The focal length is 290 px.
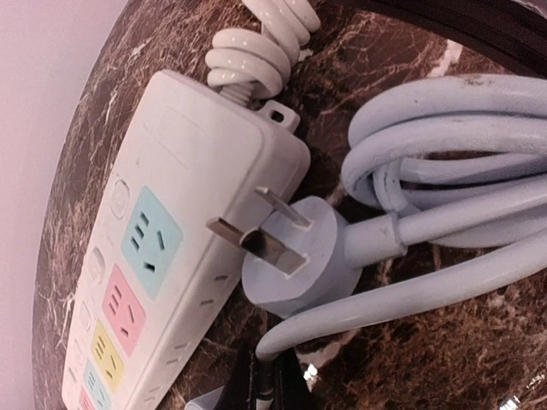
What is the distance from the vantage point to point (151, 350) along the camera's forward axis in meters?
0.106

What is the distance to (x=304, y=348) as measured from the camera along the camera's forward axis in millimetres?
100

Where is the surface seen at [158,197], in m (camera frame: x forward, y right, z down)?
(0.104, -0.040, -0.003)

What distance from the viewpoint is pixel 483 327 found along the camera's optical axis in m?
0.067

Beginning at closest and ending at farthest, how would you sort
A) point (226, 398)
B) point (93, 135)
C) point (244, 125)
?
point (226, 398) < point (244, 125) < point (93, 135)

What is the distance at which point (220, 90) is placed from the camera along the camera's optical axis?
0.332 ft

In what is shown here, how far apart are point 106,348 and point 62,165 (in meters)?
0.226

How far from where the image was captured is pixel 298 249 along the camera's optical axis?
3.23 inches

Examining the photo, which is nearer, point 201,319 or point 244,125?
point 244,125

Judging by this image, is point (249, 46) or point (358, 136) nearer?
point (358, 136)

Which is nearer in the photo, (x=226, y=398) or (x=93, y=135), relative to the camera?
(x=226, y=398)

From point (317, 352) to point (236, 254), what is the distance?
47mm

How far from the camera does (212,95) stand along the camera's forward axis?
9.4cm

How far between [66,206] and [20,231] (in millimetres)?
155

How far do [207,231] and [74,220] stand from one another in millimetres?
209

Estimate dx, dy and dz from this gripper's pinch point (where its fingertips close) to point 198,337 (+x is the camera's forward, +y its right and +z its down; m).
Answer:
(0.025, -0.030, 0.007)

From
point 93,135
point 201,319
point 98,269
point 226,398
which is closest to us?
point 226,398

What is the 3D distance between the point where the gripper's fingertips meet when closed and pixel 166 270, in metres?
0.047

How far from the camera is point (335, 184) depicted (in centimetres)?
9.9

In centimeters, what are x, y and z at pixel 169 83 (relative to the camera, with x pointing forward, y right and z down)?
(10.6, -3.8, -4.9)

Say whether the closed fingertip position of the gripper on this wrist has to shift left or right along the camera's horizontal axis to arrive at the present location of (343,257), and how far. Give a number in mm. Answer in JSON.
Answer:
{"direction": "right", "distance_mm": 20}

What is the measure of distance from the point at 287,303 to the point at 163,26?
19.9 centimetres

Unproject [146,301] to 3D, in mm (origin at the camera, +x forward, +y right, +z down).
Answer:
(107, -48, 38)

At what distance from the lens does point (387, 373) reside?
0.082 m

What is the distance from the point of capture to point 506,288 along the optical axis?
0.211 ft

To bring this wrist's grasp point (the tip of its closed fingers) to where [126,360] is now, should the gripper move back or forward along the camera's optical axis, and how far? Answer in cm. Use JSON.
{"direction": "forward", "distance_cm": 2.3}
